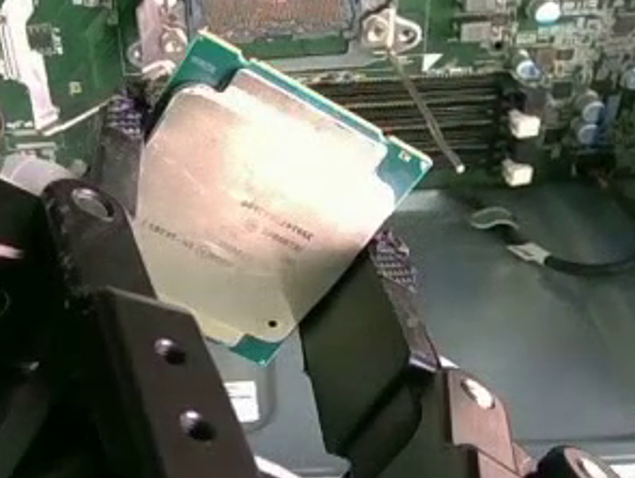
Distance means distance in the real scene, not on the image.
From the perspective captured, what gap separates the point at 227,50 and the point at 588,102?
217 millimetres

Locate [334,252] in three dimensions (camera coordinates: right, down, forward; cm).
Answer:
(0.3, 0.3, 15.2)

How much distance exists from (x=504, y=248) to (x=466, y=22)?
8.1cm

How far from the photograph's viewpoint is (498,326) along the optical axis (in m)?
0.286

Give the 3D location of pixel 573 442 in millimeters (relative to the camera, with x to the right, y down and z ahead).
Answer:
(69, 56, 244)

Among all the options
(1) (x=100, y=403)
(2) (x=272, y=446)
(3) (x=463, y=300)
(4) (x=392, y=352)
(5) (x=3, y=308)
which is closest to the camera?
(1) (x=100, y=403)

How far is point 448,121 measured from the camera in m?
0.327

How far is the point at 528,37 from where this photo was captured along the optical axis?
0.315 m

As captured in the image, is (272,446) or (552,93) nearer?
(272,446)

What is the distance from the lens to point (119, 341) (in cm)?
8.3

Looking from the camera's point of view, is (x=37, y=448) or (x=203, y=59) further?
(x=203, y=59)

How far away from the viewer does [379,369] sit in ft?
0.443

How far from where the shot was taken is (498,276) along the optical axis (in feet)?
1.012

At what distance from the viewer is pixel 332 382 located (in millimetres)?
145

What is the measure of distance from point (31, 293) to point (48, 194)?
14 mm

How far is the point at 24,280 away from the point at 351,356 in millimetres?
59

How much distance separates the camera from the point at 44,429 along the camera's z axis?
0.089m

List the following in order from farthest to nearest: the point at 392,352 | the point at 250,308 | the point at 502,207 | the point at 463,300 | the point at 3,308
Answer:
the point at 502,207 → the point at 463,300 → the point at 250,308 → the point at 392,352 → the point at 3,308

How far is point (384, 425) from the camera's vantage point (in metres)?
0.130

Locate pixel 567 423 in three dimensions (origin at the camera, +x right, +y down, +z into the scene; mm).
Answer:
(69, 52, 251)

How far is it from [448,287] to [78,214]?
0.691 feet

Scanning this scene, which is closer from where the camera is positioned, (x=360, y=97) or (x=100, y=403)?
(x=100, y=403)
